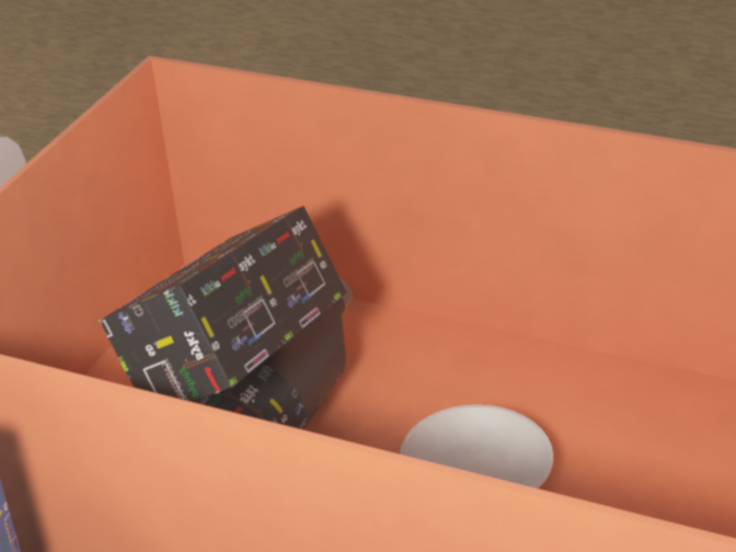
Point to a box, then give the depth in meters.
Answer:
[226,310], 0.991 meters

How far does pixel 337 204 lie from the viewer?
1276 millimetres

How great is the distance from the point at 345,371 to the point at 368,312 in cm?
8.4

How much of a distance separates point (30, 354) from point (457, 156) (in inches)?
15.03

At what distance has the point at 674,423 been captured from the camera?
3.847 ft

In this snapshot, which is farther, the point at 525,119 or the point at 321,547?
the point at 525,119

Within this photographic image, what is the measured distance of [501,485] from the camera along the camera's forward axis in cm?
82.0

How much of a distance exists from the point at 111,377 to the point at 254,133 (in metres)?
0.24

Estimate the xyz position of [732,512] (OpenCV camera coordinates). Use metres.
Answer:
(0.272, 0.176, 1.090)

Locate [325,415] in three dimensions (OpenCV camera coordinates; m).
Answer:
(-0.035, 0.115, 1.205)

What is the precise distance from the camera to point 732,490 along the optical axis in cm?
110.8

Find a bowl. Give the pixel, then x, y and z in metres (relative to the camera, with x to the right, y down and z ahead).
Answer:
(483, 444), at (0.092, 0.133, 1.160)

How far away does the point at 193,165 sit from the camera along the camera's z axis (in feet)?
4.33

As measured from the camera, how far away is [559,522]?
0.82m

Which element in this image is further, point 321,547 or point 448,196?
point 448,196

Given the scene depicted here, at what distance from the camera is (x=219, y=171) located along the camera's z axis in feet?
4.30

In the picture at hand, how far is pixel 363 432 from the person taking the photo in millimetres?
1186

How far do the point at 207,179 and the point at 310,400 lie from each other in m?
0.27

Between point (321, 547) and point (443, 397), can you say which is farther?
point (443, 397)
